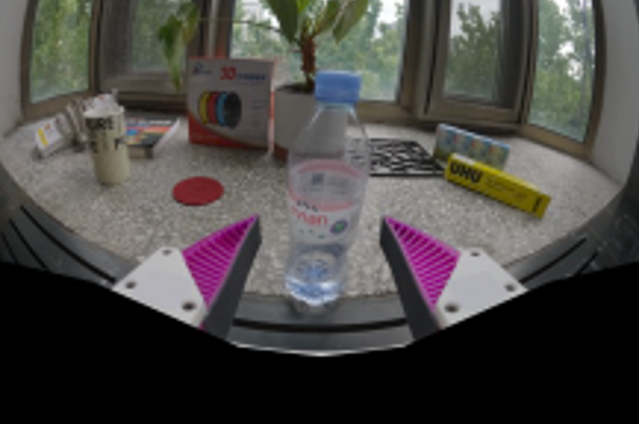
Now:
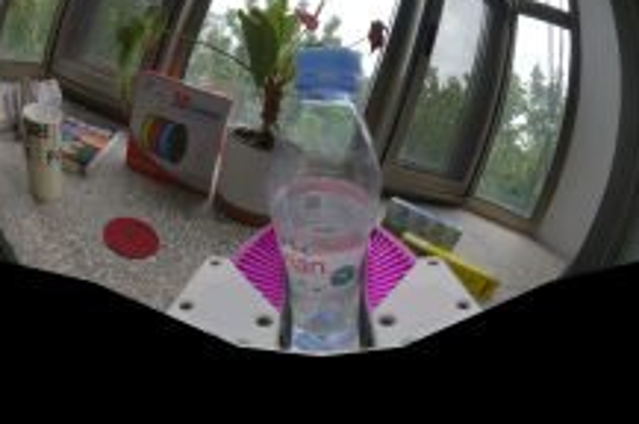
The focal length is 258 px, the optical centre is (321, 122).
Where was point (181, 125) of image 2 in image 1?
[232, 93]
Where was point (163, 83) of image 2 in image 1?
[210, 63]
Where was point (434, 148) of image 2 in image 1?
[479, 78]
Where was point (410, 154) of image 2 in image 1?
[456, 87]
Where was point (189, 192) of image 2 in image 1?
[250, 150]
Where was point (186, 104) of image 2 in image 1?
[234, 74]
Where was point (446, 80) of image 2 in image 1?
[475, 10]
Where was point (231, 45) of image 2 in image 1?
[265, 20]
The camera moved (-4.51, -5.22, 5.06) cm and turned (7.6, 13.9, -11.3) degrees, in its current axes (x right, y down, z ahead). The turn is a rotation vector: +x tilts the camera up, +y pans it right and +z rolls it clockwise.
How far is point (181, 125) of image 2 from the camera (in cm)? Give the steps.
In image 1: (232, 93)
Lens distortion: too large to triangulate
Depth by eye ≈ 44.8 cm
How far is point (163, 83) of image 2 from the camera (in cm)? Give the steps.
In image 1: (210, 63)
Lens distortion: too large to triangulate
Depth by eye ≈ 42.7 cm
